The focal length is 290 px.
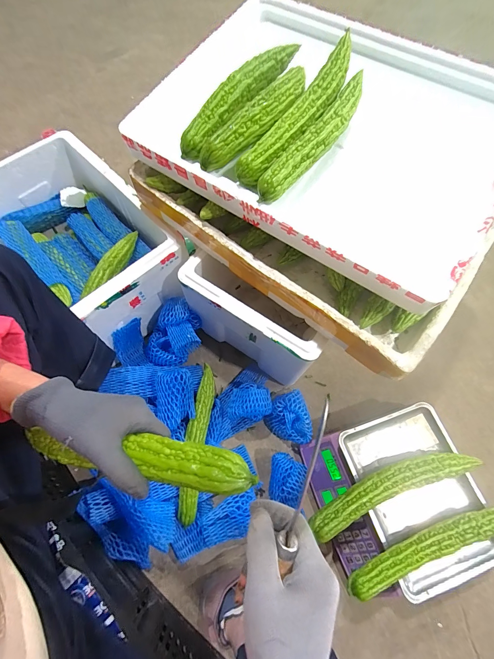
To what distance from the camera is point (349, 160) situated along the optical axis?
488mm

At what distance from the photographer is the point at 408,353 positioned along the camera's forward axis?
0.429 metres

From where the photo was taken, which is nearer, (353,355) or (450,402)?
(353,355)

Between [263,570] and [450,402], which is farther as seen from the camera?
[450,402]

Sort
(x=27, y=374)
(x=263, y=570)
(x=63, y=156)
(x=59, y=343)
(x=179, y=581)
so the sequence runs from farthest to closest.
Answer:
(x=63, y=156) > (x=179, y=581) > (x=59, y=343) > (x=27, y=374) > (x=263, y=570)

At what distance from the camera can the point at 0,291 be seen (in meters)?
0.327

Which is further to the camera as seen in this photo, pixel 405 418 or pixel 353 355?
pixel 405 418

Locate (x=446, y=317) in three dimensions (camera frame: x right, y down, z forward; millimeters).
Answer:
(306, -19, 450)

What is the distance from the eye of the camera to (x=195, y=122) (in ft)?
1.443

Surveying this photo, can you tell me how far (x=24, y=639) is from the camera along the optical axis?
223 mm

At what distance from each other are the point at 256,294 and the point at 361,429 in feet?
1.300

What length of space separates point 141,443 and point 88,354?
0.897 feet

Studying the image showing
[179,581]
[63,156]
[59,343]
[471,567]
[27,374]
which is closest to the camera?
[27,374]

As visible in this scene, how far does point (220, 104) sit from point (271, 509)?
0.545 m

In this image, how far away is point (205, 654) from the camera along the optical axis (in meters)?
0.502

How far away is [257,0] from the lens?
0.569 m

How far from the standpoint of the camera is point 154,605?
51.3 cm

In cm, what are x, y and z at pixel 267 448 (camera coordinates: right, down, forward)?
(4.4, 26.3, 64.7)

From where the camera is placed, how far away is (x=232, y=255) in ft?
1.589

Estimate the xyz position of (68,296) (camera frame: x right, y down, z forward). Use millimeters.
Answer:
(-344, -63, 564)

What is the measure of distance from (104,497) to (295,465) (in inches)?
14.15

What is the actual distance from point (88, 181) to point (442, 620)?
3.833ft

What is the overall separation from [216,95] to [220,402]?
0.567m
